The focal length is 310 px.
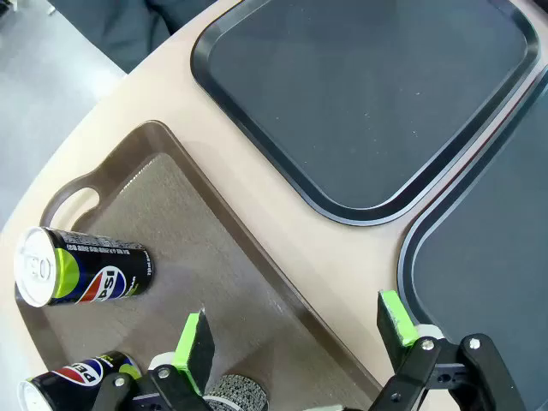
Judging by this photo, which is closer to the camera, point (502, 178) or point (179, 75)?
point (502, 178)

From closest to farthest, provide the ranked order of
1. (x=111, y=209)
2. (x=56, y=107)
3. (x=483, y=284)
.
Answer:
(x=483, y=284) < (x=111, y=209) < (x=56, y=107)

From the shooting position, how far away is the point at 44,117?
110.2 cm

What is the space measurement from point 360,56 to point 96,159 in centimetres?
28.4

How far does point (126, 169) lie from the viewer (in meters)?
0.271

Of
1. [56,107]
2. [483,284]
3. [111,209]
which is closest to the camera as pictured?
[483,284]

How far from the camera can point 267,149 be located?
0.255 metres

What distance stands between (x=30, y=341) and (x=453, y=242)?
1.574 feet

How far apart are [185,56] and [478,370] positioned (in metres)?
0.341

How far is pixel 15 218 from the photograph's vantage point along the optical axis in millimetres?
298

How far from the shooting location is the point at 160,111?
0.277 m

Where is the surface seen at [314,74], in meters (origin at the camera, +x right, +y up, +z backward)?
(0.031, 0.133, -0.257)

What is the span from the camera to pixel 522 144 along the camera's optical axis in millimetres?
222

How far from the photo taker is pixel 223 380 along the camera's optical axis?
23.2 centimetres

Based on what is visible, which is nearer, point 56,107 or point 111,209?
point 111,209

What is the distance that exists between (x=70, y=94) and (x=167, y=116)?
125.1 cm

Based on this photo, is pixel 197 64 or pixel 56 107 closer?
pixel 197 64

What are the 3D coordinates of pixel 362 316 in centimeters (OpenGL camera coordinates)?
(6.5, -7.5, -23.2)

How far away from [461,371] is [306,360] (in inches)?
6.65

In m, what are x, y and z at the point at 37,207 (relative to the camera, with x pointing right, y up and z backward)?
(-0.292, 0.017, -0.292)

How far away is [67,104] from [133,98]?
3.913 feet

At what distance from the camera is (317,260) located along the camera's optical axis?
242 millimetres

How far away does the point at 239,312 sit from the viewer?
0.244 meters
